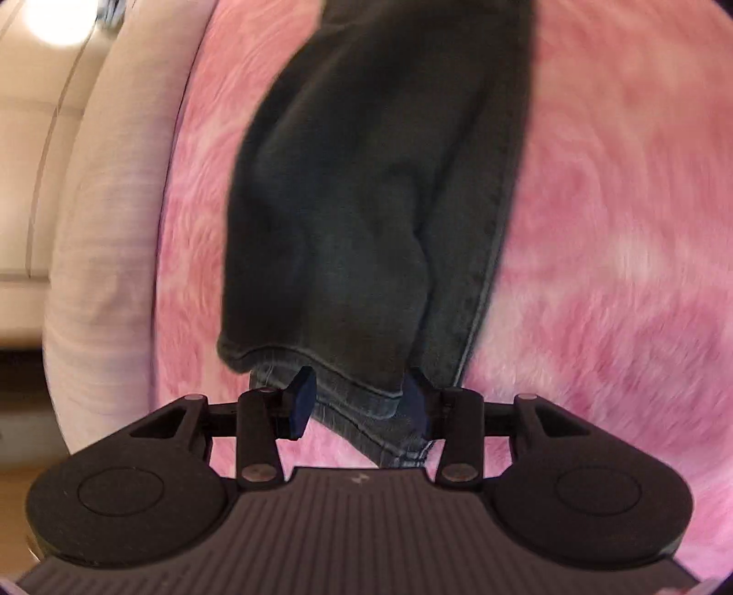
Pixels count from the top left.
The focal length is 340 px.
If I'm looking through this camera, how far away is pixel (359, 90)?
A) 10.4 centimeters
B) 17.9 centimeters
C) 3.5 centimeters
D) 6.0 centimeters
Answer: B
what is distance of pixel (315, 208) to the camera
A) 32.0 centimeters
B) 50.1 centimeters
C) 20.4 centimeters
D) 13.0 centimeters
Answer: C
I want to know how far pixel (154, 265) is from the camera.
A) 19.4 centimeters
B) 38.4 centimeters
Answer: B
